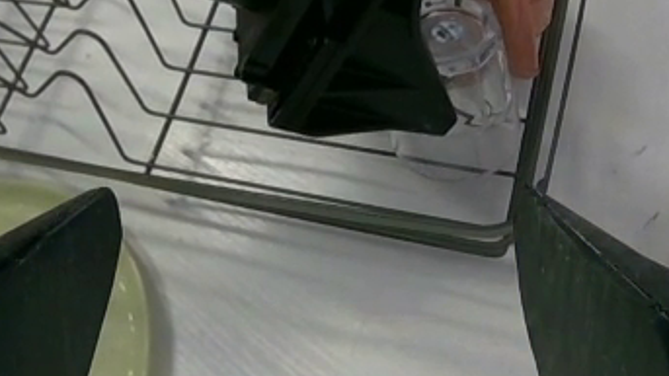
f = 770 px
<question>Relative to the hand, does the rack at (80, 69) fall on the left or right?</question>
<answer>left</answer>
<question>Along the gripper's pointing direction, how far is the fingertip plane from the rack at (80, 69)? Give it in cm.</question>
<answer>24.7</answer>
